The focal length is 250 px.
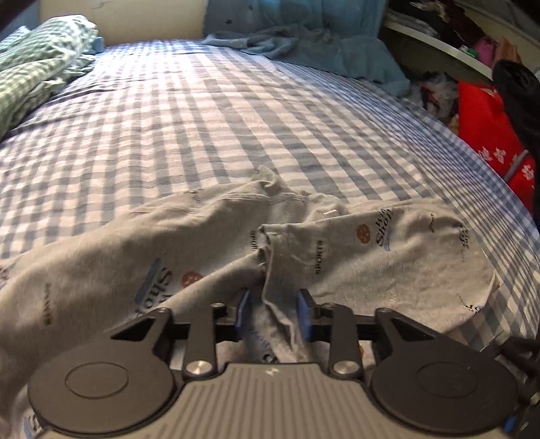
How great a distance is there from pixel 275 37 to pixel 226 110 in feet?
2.405

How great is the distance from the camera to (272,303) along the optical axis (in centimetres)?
14.9

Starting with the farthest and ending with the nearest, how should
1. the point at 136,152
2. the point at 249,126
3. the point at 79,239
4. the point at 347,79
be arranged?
1. the point at 347,79
2. the point at 249,126
3. the point at 136,152
4. the point at 79,239

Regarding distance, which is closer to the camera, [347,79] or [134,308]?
[134,308]

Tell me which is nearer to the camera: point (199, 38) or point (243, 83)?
point (243, 83)

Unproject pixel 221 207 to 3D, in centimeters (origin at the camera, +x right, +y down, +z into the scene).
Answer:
(-4.0, -2.0, 18.8)

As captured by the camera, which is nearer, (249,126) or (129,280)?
(129,280)

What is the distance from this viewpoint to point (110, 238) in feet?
0.452

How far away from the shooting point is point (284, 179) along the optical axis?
274mm

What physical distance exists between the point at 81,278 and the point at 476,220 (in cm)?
55.0

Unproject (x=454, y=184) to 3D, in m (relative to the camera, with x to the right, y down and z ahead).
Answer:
(0.383, -0.105, 0.422)

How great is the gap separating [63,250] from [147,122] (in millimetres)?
248

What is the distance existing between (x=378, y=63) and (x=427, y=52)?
509 mm

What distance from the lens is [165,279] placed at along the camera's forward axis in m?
0.153

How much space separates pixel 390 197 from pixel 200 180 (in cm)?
24.1

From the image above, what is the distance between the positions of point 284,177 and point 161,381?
0.823 feet

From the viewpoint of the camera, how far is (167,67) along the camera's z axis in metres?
0.494

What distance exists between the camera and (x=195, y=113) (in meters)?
0.336

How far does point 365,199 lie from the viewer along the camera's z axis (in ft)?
0.949

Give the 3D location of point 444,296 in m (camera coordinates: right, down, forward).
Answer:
(0.165, 0.061, 0.196)

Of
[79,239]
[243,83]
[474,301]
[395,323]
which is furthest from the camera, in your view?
[243,83]

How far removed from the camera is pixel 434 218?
23.9 centimetres

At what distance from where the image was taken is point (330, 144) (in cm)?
35.9
